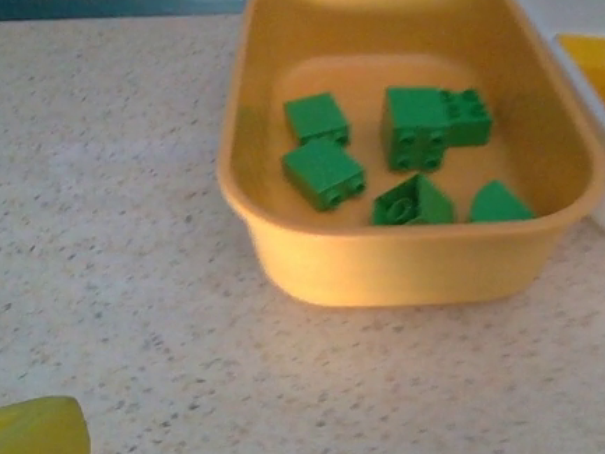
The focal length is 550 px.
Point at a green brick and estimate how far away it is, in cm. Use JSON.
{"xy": [313, 118], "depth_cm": 33.0}
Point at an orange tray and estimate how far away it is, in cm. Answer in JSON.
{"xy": [351, 34], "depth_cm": 38.5}
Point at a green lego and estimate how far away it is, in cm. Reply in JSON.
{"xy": [320, 168], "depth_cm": 29.6}
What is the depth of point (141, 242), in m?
0.29
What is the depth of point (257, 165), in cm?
28.8
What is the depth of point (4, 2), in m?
0.46
